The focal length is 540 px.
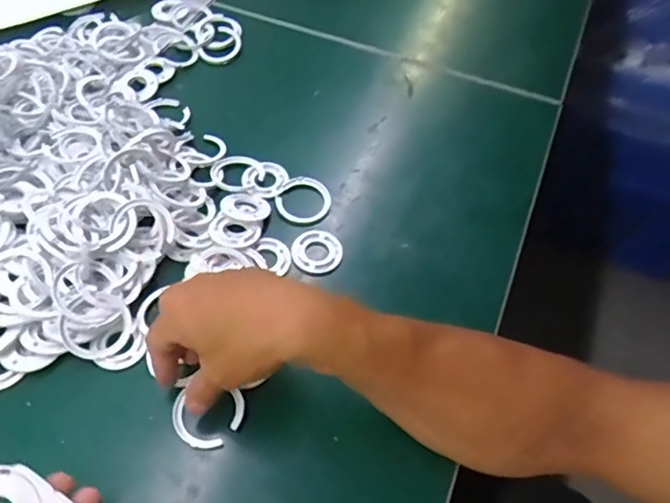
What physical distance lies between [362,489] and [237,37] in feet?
1.656

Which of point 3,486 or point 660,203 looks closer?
point 3,486

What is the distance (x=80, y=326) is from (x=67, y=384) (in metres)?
0.045

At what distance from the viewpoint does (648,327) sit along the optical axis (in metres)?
1.617

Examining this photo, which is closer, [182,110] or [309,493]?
[309,493]

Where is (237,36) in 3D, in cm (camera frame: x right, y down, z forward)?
(-11.5, -25.1, 62.9)

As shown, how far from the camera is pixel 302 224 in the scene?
0.499 meters

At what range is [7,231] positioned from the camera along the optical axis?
1.390 feet

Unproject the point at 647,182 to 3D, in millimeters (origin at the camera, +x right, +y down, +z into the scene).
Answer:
(689, -152, 1219)

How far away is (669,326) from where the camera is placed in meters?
1.621

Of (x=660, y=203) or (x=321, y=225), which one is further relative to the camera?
(x=660, y=203)

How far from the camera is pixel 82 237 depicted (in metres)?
0.421

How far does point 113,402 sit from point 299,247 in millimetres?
194

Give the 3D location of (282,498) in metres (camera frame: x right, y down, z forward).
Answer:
(-0.036, 0.170, 0.371)

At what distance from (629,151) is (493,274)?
0.855 metres

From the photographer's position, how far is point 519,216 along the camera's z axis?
1.700ft

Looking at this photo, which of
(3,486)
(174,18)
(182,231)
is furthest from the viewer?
(174,18)

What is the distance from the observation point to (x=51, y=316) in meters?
0.394

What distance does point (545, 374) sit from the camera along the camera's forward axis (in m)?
0.356

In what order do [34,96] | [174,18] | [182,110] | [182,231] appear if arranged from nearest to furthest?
[182,231] < [34,96] < [182,110] < [174,18]

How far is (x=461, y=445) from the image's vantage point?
1.157ft

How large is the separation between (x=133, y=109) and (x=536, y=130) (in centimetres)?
41.7

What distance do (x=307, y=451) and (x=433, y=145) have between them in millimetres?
327
